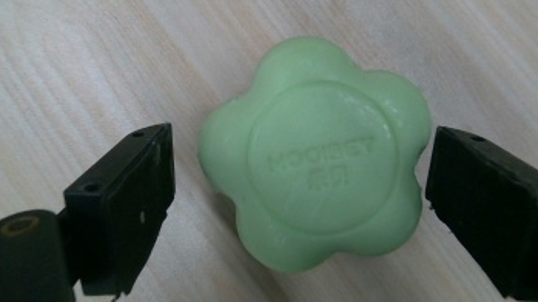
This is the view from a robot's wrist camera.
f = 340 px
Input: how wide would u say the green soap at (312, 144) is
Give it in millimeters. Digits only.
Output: 57
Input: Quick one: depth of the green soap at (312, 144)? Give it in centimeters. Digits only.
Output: 8.5
